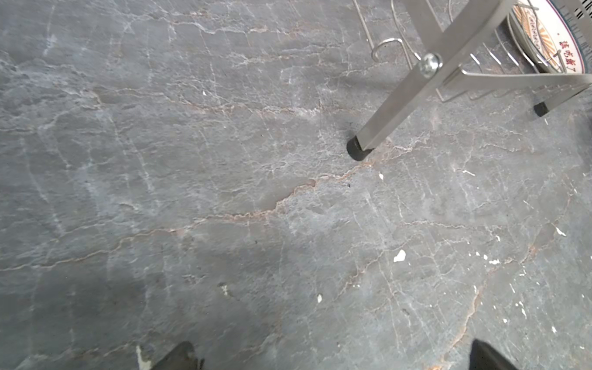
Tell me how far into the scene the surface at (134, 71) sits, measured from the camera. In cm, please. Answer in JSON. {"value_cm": 16.7}
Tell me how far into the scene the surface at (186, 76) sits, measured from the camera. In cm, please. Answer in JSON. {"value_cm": 17.7}
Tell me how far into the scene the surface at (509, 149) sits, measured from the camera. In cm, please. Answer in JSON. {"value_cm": 28.4}
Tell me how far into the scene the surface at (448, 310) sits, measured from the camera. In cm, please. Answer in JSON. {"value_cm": 18.7}
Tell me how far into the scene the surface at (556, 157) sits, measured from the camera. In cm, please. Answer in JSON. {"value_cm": 31.9}
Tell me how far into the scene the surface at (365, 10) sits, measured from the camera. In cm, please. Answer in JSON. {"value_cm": 26.6}
